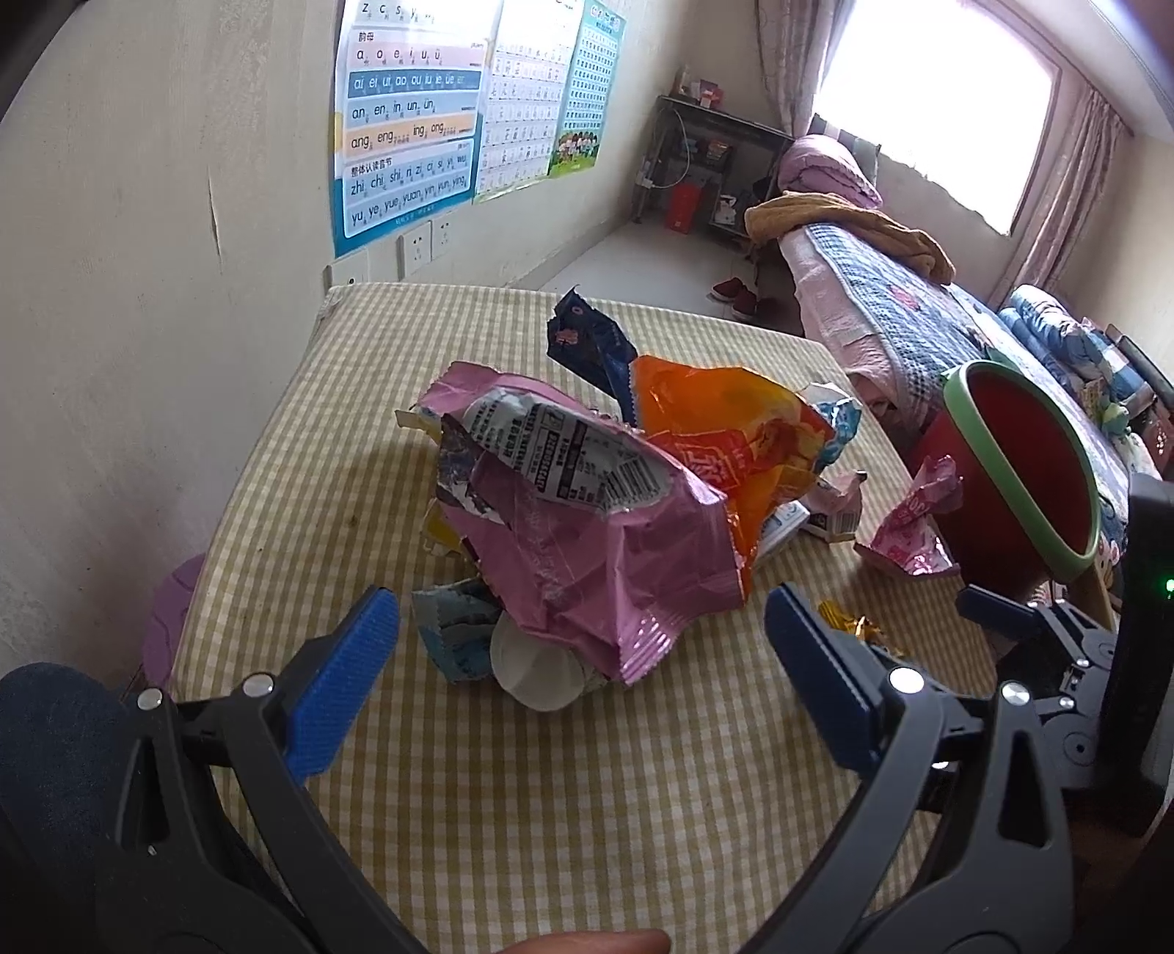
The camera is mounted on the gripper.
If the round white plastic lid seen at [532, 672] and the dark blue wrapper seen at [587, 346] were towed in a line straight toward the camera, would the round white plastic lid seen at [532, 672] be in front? Yes.
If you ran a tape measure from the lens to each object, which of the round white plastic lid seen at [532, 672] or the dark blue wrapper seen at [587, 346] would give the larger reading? The dark blue wrapper.
